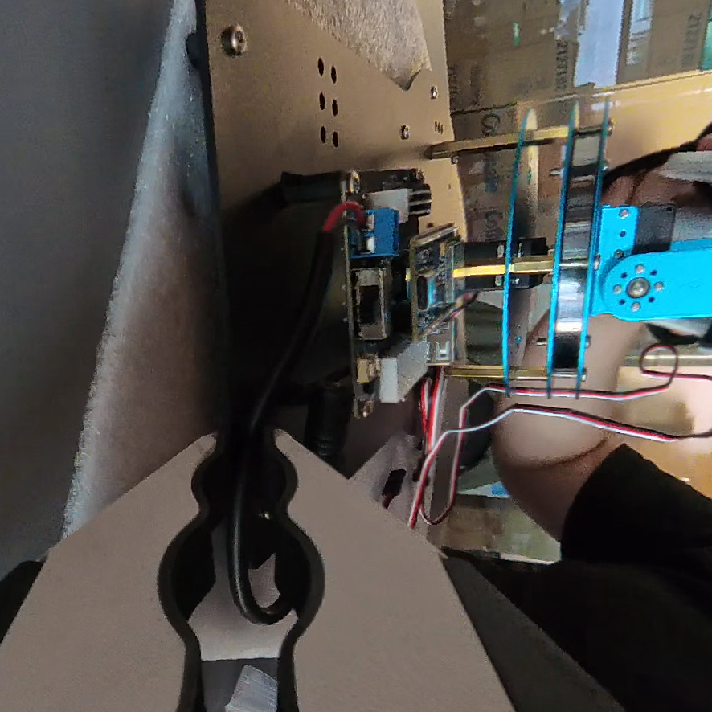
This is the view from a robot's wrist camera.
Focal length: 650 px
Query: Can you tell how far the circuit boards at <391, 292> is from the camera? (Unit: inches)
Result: 6.8 inches
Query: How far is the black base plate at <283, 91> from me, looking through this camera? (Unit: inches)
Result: 6.7 inches
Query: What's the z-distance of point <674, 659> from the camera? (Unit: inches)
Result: 14.2 inches
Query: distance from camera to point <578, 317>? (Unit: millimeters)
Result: 265 millimeters
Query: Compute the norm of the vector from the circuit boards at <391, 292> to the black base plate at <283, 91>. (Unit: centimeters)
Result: 5.4 centimeters
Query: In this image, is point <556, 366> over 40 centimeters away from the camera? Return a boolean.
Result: False
